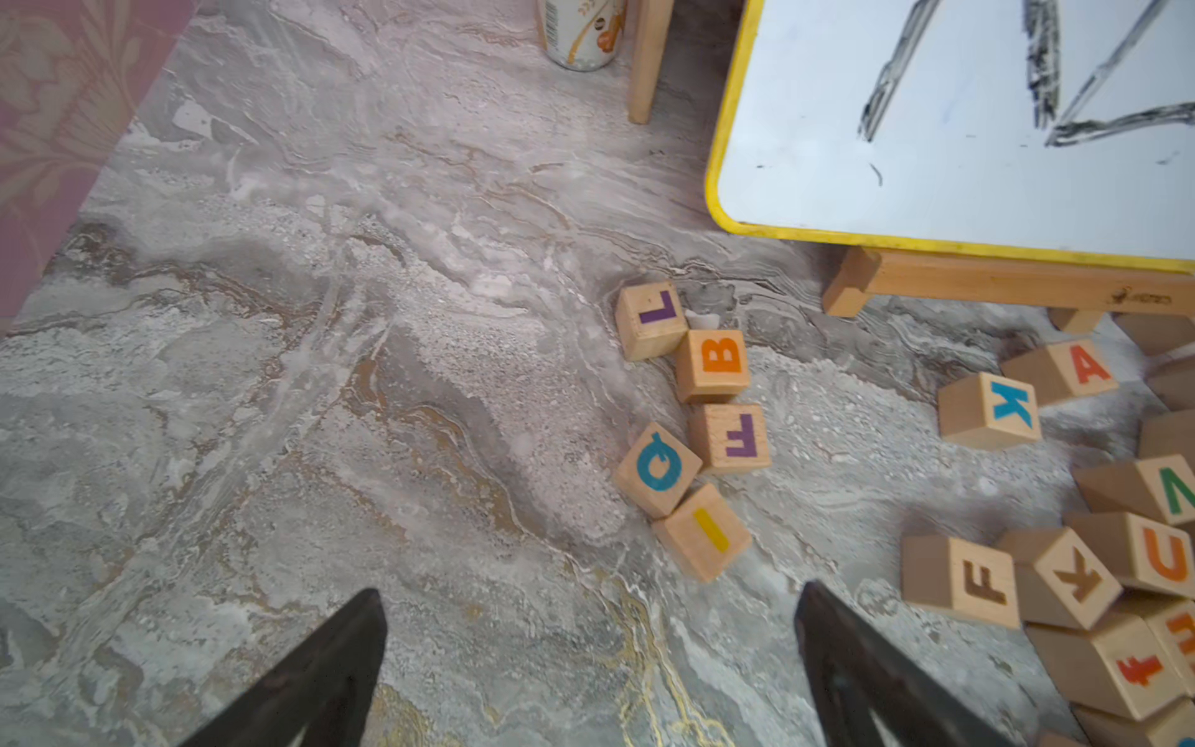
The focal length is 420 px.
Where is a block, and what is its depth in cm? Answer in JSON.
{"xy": [956, 577], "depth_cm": 18.6}
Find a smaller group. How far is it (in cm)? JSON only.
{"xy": [699, 527], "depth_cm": 18.5}
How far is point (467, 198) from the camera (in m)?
0.274
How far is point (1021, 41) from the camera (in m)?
0.164
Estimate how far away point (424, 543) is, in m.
0.202
